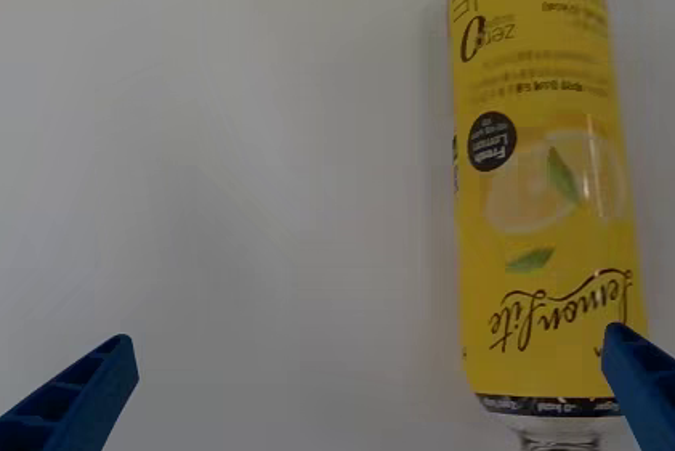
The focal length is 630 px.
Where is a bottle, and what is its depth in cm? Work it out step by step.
Pixel: (539, 196)
Edge pixels: (457, 251), (635, 242)
Size in the image = √((635 − 457)² + (251 − 242)²) = 178 px
Actual size ≈ 5.9 cm
Depth = focal length × actual size / size in the image = 630 × 5.9 / 178 = 20.9 cm
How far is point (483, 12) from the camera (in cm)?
23.5
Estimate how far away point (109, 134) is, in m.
0.303
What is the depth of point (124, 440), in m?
0.254
